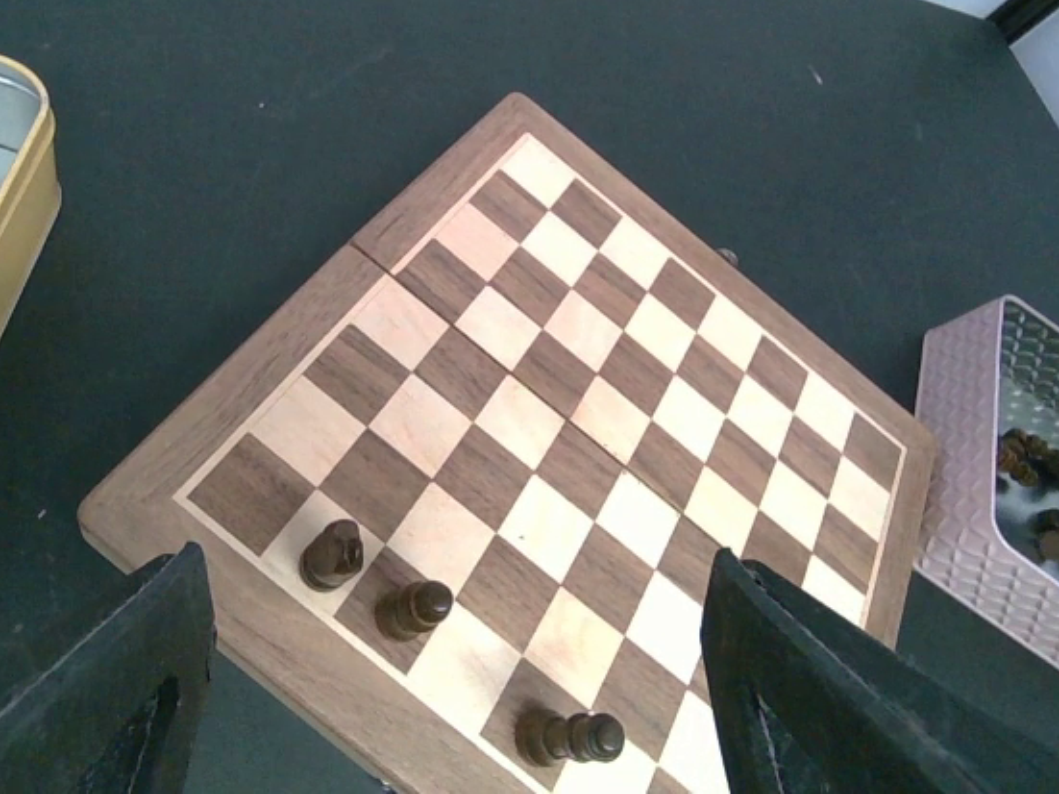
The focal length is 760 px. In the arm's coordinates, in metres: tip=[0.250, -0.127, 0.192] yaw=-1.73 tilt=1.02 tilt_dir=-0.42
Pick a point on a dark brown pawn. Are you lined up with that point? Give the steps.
Dark brown pawn: at (550, 737)
Where the gripper would land if lowered straight down: (247, 701)
Error right in the image ≈ 0.088 m
Error up in the image ≈ -0.010 m
Image right, in the arm's axes = (cos(yaw), sin(yaw)) = (cos(-1.73), sin(-1.73)) = (-0.159, -0.987)
Image up, in the arm's axes = (-sin(yaw), cos(yaw)) = (0.987, -0.159)
Move = error right × image right + error up × image up = 0.088 × (-0.159, -0.987) + (-0.010) × (0.987, -0.159) = (-0.024, -0.085) m
New position = tip + move = (0.250, -0.127) + (-0.024, -0.085) = (0.226, -0.212) m
Distance to move = √((-0.024)² + (-0.085)²) = 0.088 m
Lined up (within 0.02 m)? 0.088 ≥ 0.02, so no
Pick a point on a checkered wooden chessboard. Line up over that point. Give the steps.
Checkered wooden chessboard: at (544, 414)
Where the gripper would land if lowered straight down: (247, 701)
Error right in the image ≈ 0.099 m
Error up in the image ≈ 0.107 m
Image right, in the arm's axes = (cos(yaw), sin(yaw)) = (cos(-1.73), sin(-1.73)) = (-0.159, -0.987)
Image up, in the arm's axes = (-sin(yaw), cos(yaw)) = (0.987, -0.159)
Move = error right × image right + error up × image up = 0.099 × (-0.159, -0.987) + 0.107 × (0.987, -0.159) = (0.090, -0.115) m
New position = tip + move = (0.250, -0.127) + (0.090, -0.115) = (0.340, -0.242) m
Distance to move = √(0.090² + (-0.115)²) = 0.146 m
Lined up already (within 0.02 m)? 0.146 ≥ 0.02, so no
